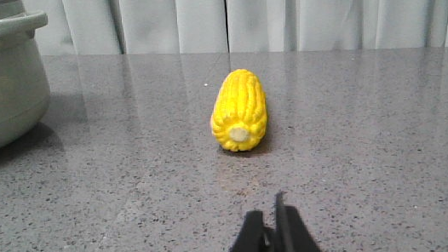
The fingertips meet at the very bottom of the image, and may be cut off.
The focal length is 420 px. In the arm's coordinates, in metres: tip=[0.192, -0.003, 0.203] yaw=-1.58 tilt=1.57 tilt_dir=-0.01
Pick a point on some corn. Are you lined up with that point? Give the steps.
Corn: at (240, 111)
Where the gripper would land if it went straight down: below the picture
Error right in the picture ≈ -0.029 m
Error up in the picture ≈ 0.252 m
Picture right, in the arm's axes = (cos(yaw), sin(yaw)) = (cos(-1.58), sin(-1.58)) = (-0.009, -1.000)
Picture up, in the arm's axes = (-sin(yaw), cos(yaw)) = (1.000, -0.009)
Move = error right × picture right + error up × picture up = -0.029 × (-0.009, -1.000) + 0.252 × (1.000, -0.009) = (0.252, 0.027) m
Target = tip + move = (0.192, -0.003) + (0.252, 0.027) = (0.444, 0.024) m
Length of the move = √(0.252² + 0.027²) = 0.253 m
Lined up (within 0.02 m)? 0.253 ≥ 0.02, so no
